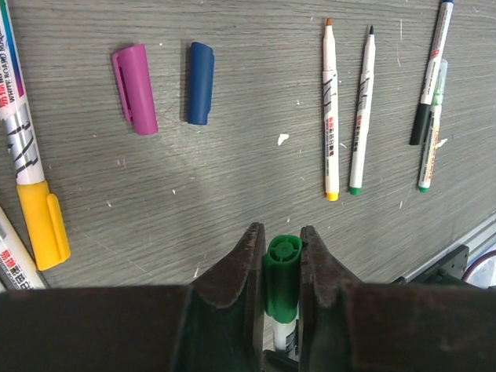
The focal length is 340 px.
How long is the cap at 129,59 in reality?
3.9 cm

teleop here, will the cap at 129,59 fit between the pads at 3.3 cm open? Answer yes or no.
yes

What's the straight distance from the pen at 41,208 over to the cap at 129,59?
7.6 cm

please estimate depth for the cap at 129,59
15.3 cm

